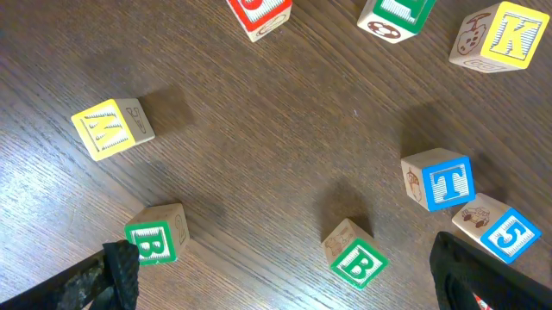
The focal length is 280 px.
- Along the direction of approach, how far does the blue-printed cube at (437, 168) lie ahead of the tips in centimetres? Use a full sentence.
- The forward distance from the fingertips along the tool axis to the blue-printed cube at (437, 168) is 8.2 centimetres.
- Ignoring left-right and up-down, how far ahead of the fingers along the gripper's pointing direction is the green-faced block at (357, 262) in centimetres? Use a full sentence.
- The fingertips would come level with the green-faced block at (357, 262) after a forward move of 6.6 centimetres.
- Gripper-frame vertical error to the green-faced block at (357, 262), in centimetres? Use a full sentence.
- For the arm to point straight at the green-faced block at (357, 262), its up/down shift in the tool frame is 7.5 centimetres down.
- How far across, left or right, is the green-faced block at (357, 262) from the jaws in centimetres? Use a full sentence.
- The left/right displacement of the green-faced block at (357, 262) relative to the tool tip is 5.5 centimetres right.
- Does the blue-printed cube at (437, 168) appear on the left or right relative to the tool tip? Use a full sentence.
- In this image, the blue-printed cube at (437, 168) sits on the gripper's right.
